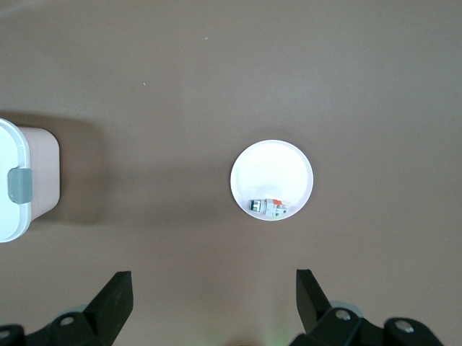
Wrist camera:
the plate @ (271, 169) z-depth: 632 millimetres
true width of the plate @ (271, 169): 184 millimetres
